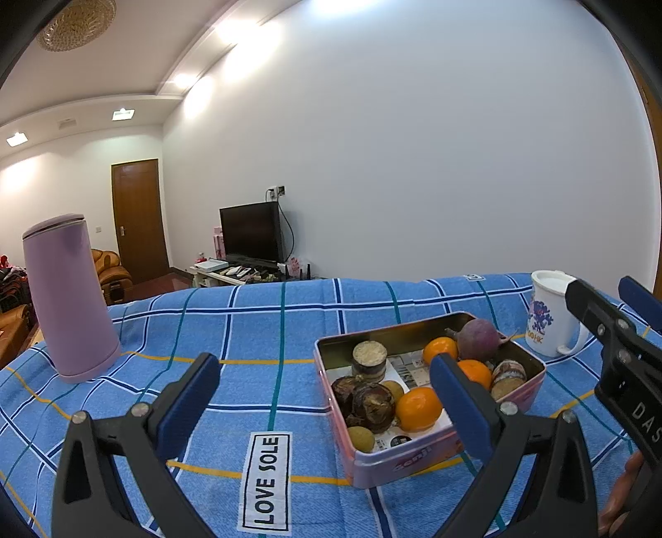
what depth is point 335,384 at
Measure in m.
0.22 metres
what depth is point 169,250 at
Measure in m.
3.86 metres
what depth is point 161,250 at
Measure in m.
3.77 metres
